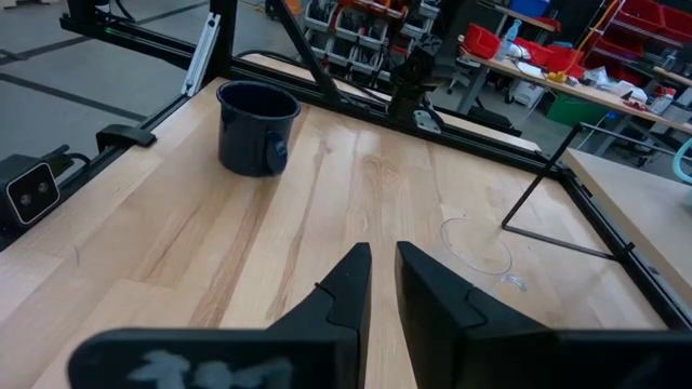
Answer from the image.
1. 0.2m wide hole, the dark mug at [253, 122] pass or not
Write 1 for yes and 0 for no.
1
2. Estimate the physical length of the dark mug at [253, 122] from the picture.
0.126m.
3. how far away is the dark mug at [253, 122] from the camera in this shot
0.393m.
